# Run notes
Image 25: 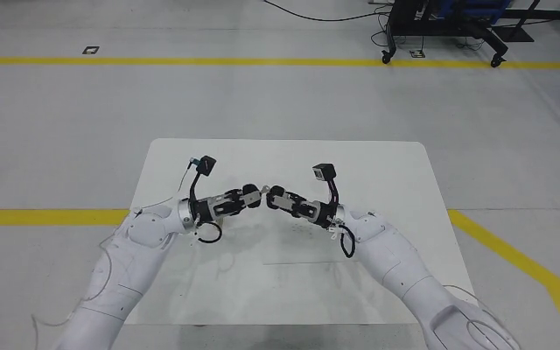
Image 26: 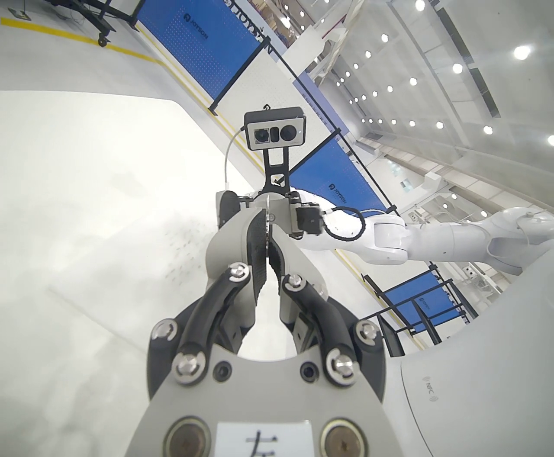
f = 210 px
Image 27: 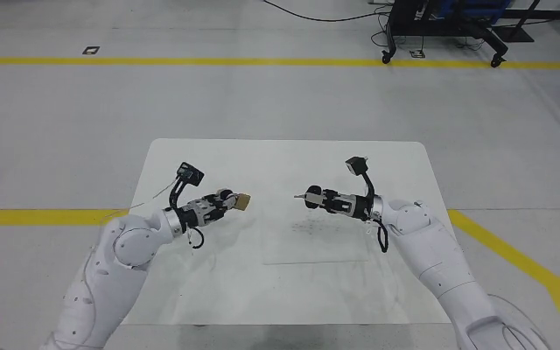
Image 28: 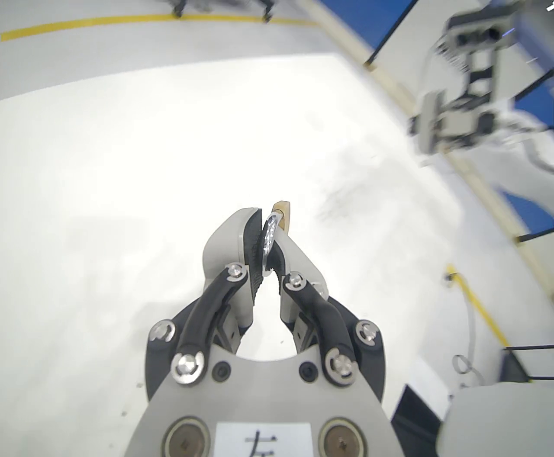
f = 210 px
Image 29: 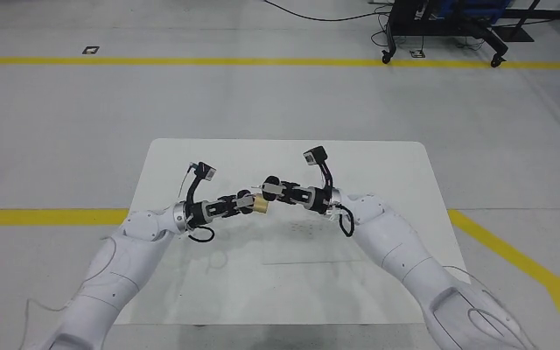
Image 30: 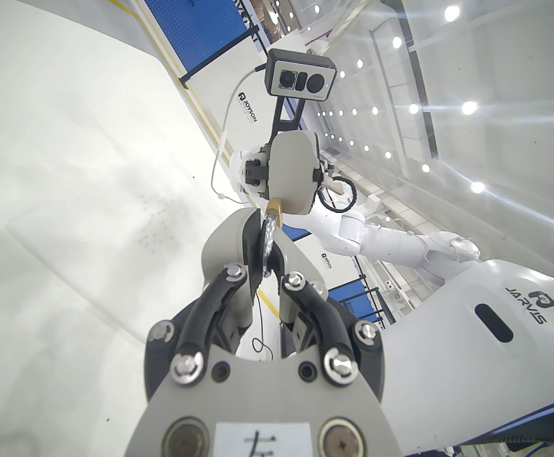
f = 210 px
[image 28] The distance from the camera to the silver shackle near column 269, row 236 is 0.12m.
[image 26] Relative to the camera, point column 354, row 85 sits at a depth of 6.51m.
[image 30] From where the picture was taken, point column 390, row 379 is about 0.35m away.
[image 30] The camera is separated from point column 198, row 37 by 2.34m.
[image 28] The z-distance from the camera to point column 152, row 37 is 1.25m.
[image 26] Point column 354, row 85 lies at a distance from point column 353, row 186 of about 5.51m.
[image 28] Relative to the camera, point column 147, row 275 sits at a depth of 0.20m.
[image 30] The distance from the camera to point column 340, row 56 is 6.71m.
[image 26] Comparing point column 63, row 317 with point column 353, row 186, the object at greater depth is point column 353, row 186.
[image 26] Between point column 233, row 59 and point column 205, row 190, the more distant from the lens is point column 233, row 59.
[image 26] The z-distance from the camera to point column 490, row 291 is 3.71m.
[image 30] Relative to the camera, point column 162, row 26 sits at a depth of 2.26m.
